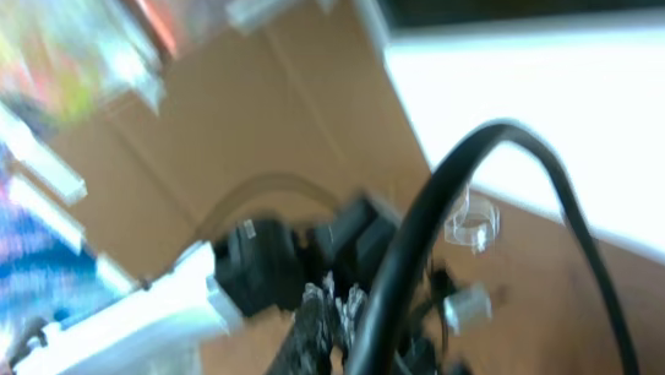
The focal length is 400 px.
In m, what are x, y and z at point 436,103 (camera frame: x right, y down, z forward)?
(0.246, -0.199, 0.940)

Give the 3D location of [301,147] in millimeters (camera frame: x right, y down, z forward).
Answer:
(-76, -98, 982)

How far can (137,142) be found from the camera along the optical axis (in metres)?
0.837

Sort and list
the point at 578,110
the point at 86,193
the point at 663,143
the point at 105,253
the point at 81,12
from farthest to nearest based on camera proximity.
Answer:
the point at 105,253
the point at 86,193
the point at 81,12
the point at 578,110
the point at 663,143

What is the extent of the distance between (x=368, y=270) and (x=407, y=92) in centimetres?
77.7

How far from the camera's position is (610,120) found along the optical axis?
0.572 metres

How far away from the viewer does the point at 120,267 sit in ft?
2.981

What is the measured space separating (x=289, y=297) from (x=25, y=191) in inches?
29.76

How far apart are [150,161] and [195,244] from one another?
0.747 ft

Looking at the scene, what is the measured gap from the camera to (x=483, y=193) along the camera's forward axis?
0.930m

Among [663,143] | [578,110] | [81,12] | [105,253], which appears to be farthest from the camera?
[105,253]

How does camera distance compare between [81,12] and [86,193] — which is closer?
[81,12]

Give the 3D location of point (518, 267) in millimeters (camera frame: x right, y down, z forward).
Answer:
(343, 148, 733)

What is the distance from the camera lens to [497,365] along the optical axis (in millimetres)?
615

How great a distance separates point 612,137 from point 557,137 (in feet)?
0.325

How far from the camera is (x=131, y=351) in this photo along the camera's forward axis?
30.5 cm

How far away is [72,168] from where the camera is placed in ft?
2.650

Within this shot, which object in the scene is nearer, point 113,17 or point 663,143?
point 663,143

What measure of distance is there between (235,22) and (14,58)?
41.5cm

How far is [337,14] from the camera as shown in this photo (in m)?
0.915

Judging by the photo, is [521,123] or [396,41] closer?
[521,123]

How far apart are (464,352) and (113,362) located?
1.780 feet

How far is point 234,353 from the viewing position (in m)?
0.912
